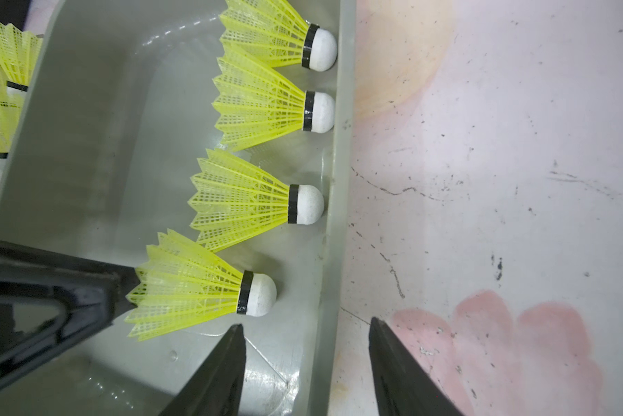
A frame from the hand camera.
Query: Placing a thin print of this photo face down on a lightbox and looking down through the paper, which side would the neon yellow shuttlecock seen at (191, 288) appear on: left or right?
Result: right
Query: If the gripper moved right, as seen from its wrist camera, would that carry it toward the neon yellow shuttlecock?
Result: no
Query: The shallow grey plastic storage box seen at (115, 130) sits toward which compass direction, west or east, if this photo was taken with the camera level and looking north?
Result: west
